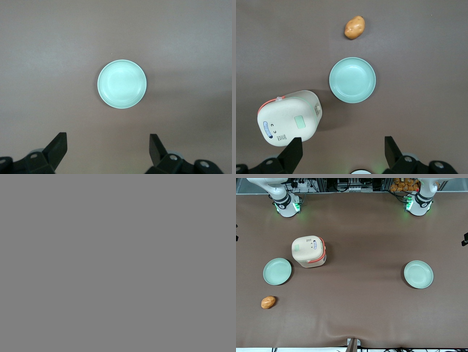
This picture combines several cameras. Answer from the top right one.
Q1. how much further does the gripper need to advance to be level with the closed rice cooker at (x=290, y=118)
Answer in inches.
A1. around 11.6 inches

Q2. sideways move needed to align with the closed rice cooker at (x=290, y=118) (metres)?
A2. left 0.200 metres

